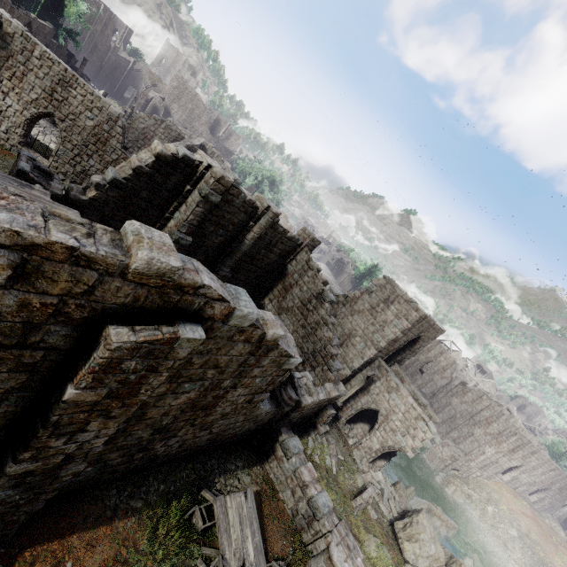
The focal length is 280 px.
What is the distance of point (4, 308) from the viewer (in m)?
2.97

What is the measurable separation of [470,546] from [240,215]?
115ft

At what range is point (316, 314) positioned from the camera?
60.1 feet

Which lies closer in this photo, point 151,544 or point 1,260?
point 1,260

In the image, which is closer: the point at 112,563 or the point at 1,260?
the point at 1,260

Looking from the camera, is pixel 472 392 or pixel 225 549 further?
pixel 472 392

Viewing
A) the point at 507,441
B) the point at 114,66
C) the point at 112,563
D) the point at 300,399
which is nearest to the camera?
the point at 112,563

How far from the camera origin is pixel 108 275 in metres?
3.31

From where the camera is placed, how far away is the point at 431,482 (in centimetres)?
3105

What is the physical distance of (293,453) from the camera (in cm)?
1184

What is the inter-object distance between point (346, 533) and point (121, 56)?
277 feet

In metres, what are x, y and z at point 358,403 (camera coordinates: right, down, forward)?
(5.48, 8.79, 20.77)

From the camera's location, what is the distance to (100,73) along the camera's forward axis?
59250mm

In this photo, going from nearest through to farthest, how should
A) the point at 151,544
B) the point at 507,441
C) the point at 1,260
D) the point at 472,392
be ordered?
the point at 1,260, the point at 151,544, the point at 507,441, the point at 472,392

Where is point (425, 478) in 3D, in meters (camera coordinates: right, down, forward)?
(15.53, 21.34, 30.97)

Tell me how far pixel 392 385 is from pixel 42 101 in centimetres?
2869

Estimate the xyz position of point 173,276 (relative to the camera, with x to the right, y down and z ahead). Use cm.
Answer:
(-144, -9, 371)

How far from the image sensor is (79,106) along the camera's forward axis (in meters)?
17.5

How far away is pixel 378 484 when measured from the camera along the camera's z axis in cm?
1805

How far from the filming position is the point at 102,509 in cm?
756

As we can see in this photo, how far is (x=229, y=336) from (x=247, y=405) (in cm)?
484

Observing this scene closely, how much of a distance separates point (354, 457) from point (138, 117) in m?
33.1

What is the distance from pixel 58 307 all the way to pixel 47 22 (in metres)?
48.4
